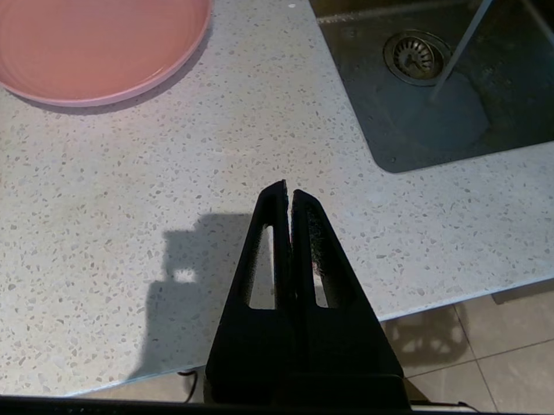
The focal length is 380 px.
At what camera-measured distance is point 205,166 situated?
295mm

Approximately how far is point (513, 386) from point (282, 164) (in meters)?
1.058

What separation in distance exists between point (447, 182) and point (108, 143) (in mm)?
270

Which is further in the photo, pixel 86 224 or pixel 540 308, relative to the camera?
pixel 540 308

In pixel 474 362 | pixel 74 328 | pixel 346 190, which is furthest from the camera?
pixel 474 362

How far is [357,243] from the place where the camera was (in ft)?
0.926

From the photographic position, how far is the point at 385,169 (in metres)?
0.309

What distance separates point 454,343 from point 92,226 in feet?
3.449

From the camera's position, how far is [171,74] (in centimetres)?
29.9

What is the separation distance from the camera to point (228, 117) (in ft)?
1.036

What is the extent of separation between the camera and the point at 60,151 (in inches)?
11.35

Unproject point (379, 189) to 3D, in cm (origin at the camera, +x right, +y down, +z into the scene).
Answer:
(7.8, -1.3, 30.1)

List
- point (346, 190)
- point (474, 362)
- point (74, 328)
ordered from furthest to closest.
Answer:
1. point (474, 362)
2. point (346, 190)
3. point (74, 328)

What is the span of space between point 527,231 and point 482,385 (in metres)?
0.899

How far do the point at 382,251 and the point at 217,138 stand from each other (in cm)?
15.4

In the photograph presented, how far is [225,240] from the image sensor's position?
274 mm

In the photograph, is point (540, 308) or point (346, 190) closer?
point (346, 190)

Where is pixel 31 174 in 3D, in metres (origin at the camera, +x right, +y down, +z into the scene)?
(-0.189, -0.025, 0.278)

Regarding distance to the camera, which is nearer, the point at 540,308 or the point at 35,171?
the point at 35,171

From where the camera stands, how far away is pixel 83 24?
33.9cm

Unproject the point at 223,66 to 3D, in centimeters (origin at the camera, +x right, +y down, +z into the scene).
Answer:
(-4.8, -12.5, 33.7)

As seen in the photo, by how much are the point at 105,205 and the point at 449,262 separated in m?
0.256

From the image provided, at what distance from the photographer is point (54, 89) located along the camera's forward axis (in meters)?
0.301
